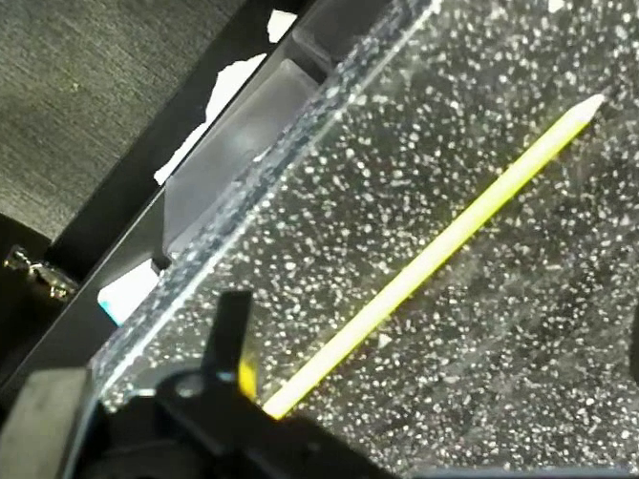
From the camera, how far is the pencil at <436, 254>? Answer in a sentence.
The distance from the camera to the pencil at <436, 254> is 23.9 cm.
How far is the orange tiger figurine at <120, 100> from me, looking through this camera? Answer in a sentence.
There isn't an orange tiger figurine in this view.
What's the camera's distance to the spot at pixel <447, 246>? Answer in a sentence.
The distance from the camera to the spot at pixel <447, 246> is 23.9 cm.
